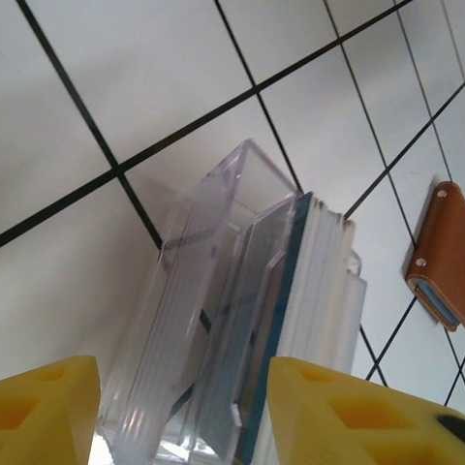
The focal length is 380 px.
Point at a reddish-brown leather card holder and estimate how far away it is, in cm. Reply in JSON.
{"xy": [446, 275], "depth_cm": 28.9}
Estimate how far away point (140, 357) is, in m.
0.16
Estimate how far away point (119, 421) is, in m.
0.15
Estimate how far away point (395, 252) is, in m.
0.29
